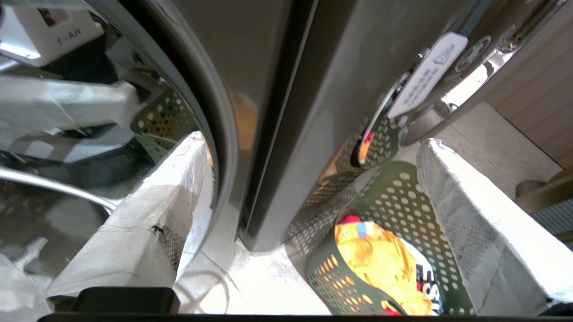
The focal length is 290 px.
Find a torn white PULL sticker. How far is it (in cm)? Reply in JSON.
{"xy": [448, 47], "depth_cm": 24.1}
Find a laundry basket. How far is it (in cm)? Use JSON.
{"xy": [391, 204], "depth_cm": 65.8}
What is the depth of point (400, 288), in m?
0.644
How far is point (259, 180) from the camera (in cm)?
39.6
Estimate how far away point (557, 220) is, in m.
0.686
